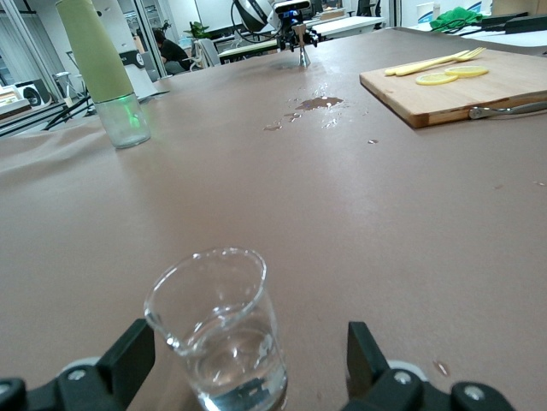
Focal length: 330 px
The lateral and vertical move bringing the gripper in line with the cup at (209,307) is 25 millimeters to the left and 2 millimeters up.
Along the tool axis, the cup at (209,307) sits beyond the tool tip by 20 millimeters.
